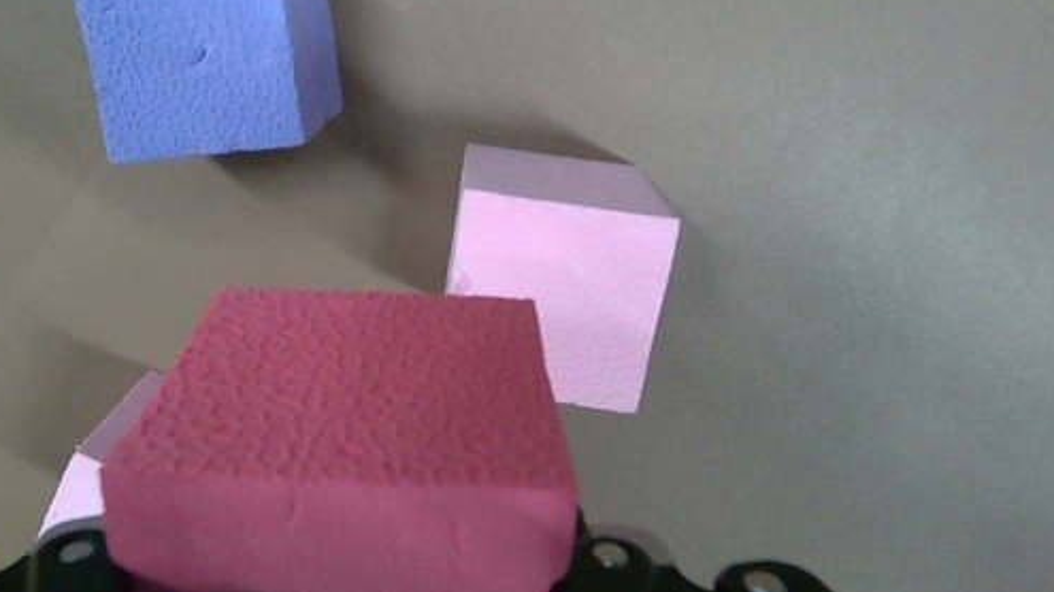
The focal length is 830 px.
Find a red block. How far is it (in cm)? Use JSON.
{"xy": [343, 458], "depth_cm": 10.3}
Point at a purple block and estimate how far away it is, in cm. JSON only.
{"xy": [207, 30], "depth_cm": 22.3}
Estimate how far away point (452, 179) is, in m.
0.29
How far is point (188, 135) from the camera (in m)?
0.23
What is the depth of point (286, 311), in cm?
14.1
